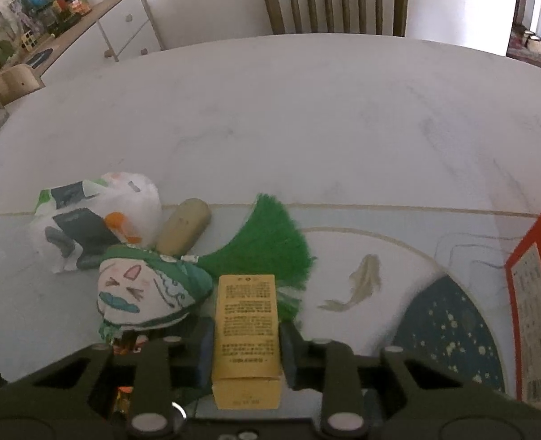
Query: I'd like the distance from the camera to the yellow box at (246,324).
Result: 0.135m
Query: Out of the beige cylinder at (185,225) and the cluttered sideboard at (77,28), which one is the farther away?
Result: the cluttered sideboard
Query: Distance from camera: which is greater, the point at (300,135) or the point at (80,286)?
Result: the point at (300,135)
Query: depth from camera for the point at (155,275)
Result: 0.192m
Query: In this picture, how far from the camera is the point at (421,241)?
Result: 0.222m
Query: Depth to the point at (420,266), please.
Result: 0.212m
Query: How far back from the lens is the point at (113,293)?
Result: 0.181m
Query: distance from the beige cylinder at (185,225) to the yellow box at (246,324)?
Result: 0.126m
